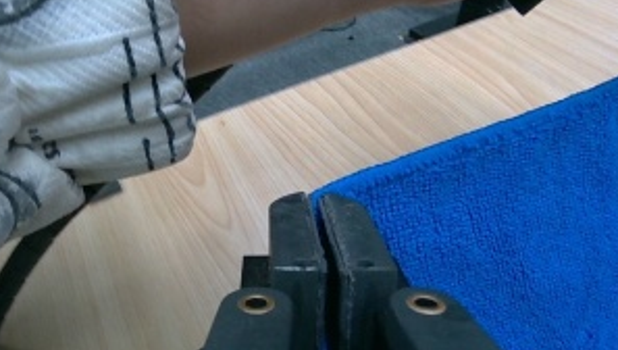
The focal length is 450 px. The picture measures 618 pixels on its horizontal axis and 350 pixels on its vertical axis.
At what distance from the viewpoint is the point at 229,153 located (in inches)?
11.57

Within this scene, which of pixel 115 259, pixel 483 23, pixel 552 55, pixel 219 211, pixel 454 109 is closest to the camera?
pixel 115 259

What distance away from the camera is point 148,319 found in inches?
8.27

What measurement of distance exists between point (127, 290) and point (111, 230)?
44mm

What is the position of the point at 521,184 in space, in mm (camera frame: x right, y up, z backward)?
(67, -3, -149)

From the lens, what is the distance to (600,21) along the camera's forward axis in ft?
1.335

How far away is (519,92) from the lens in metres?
0.338

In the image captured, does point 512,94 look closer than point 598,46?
Yes

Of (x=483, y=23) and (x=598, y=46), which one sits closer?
(x=598, y=46)

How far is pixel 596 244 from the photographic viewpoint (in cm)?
16.1

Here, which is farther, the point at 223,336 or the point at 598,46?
the point at 598,46

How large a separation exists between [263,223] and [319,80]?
145mm

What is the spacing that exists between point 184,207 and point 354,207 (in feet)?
0.595

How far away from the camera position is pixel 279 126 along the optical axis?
0.313 m

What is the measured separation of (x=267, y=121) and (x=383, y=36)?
1.318 m

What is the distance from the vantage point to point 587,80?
34.8 cm

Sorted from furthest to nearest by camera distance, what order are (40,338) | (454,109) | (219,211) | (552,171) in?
(454,109) > (219,211) > (40,338) > (552,171)

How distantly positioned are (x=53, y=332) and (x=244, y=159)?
0.146 meters

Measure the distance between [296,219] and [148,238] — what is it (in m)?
0.175

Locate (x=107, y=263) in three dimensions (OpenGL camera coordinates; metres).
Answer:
(-0.108, -0.047, -0.232)

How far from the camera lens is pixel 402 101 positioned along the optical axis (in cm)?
33.2

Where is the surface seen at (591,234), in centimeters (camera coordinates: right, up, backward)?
(9.6, -2.0, -16.0)

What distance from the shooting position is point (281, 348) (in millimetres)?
59
